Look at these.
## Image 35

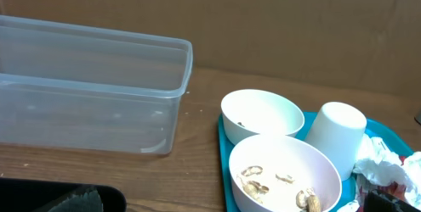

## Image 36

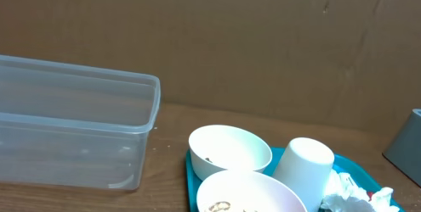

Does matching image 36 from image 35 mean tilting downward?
No
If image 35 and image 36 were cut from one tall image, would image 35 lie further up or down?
Down
